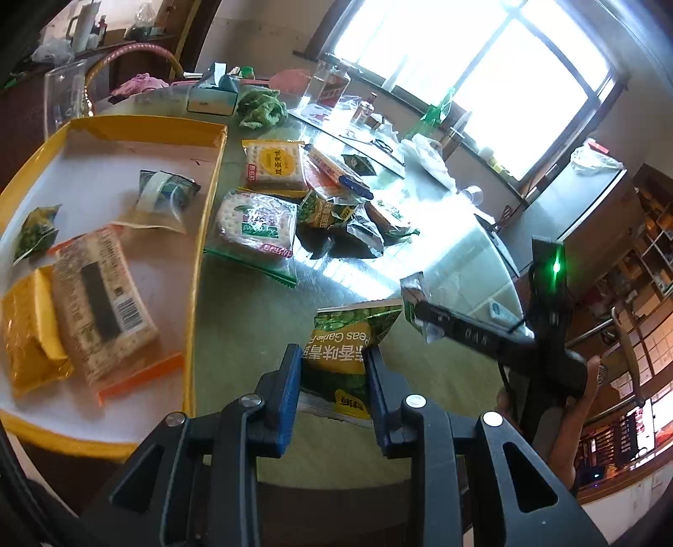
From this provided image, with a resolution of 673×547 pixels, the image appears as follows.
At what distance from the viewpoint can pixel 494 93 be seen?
3.652ft

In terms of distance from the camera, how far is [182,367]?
0.133m

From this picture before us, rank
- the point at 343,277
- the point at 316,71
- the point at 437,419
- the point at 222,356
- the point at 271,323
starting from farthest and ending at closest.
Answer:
the point at 316,71 > the point at 343,277 > the point at 271,323 > the point at 222,356 > the point at 437,419

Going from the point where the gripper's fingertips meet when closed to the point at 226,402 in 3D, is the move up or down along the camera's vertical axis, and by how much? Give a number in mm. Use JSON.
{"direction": "down", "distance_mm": 53}

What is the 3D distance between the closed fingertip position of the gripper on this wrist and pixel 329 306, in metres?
0.136

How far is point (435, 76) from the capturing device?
3.846ft

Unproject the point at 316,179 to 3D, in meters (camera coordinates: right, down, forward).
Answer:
(-0.022, -0.131, 0.306)

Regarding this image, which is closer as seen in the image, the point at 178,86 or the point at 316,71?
the point at 178,86

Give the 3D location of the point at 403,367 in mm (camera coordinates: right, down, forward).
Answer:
(75, 90, 264)

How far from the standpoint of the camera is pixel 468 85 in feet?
3.739

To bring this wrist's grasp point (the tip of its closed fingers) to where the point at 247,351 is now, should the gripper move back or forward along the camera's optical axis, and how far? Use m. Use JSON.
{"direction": "forward", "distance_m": 0.069}

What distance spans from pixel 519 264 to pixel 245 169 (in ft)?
5.282

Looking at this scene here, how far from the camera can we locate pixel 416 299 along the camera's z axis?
235 mm

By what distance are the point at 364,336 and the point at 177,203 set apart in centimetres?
17.6

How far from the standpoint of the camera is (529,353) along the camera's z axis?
0.132 meters

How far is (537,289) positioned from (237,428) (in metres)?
0.193

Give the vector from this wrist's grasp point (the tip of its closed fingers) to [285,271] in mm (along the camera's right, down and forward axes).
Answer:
(-39, -46, 81)

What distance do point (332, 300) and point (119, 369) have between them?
210 mm

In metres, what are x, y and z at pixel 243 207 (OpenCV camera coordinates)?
(-0.083, -0.071, 0.220)

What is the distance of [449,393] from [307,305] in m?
0.200

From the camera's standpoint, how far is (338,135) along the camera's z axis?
0.527 m

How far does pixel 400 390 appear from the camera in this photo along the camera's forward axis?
0.273 feet

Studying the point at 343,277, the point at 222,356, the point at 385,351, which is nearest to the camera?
the point at 222,356

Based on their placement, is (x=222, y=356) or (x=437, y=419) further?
(x=222, y=356)

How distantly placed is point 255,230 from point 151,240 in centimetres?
9.0

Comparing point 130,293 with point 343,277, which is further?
point 343,277

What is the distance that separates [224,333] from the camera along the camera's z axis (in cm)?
19.8
